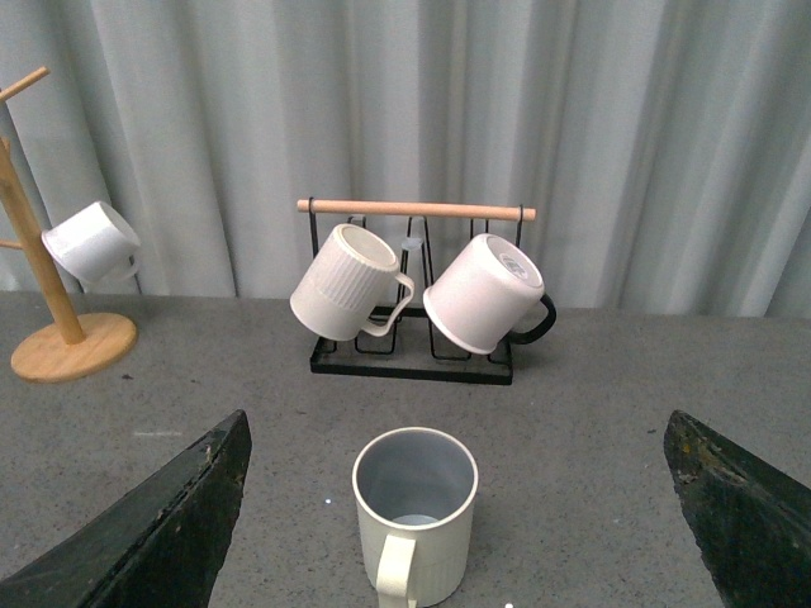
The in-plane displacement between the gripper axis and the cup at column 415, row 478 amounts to 0.2 centimetres left and 23.5 centimetres down.
